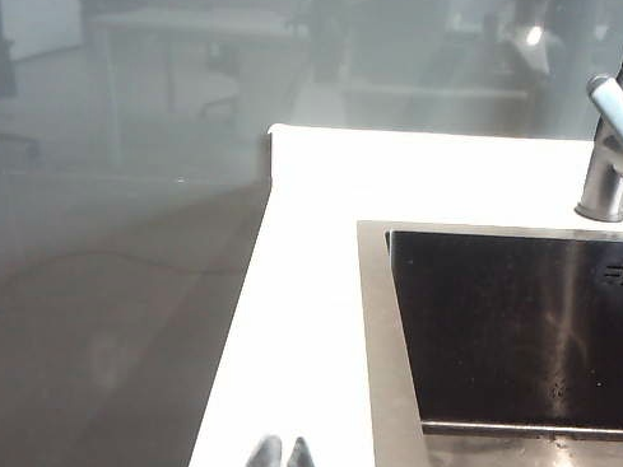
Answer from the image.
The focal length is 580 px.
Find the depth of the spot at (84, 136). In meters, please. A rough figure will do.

0.63

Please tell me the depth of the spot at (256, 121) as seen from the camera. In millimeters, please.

619

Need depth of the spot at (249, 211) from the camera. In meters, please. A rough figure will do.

0.66

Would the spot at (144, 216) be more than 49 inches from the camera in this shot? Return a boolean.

false

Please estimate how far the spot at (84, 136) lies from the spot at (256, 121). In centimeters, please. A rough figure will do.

18

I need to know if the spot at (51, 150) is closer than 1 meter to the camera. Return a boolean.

true

